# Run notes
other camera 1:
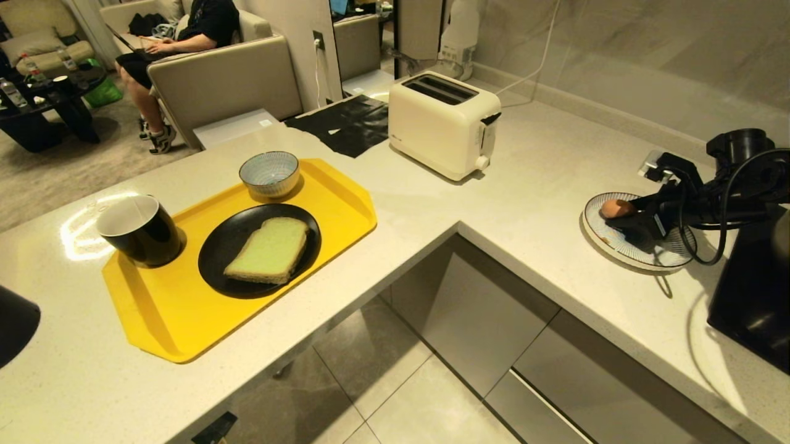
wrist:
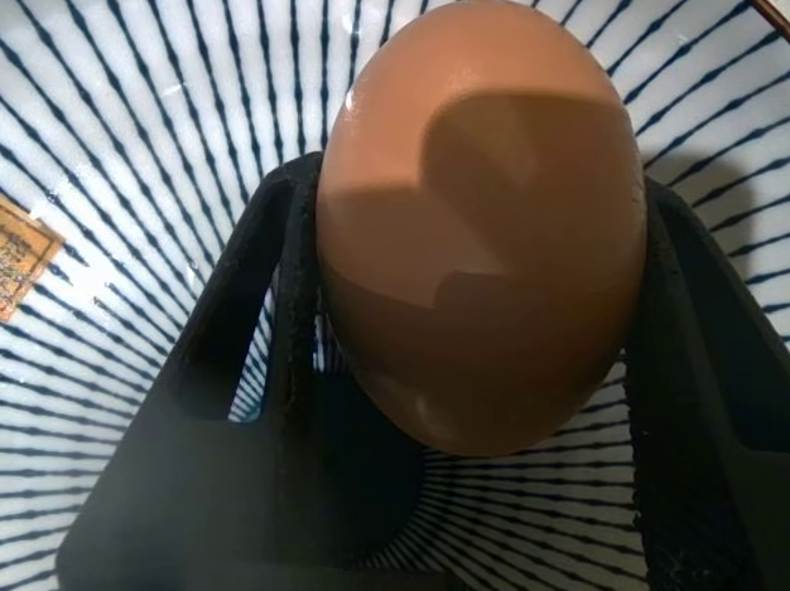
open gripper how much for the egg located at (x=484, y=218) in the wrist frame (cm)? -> 4.0 cm
